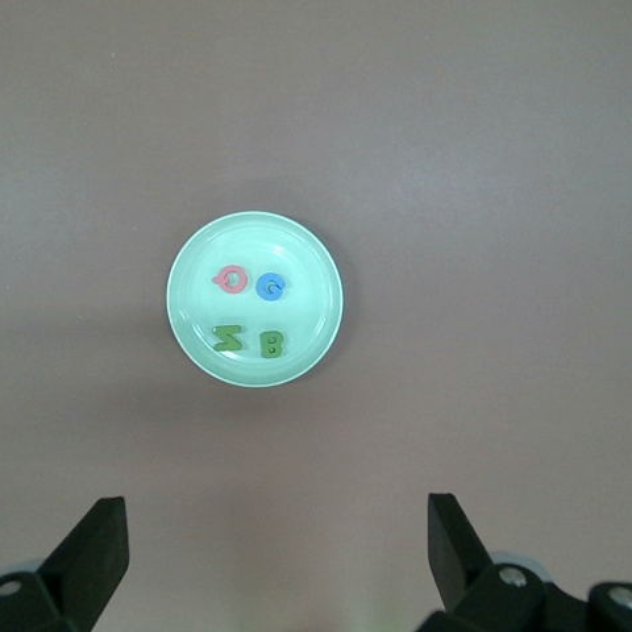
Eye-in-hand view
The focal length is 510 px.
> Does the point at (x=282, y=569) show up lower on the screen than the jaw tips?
Yep
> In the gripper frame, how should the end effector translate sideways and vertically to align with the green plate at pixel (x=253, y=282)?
Left by 52 mm; up by 51 mm
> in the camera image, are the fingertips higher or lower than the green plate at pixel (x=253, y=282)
Lower
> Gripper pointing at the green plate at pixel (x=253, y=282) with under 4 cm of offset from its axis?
Nope
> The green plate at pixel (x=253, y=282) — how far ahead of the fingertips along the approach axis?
435 mm
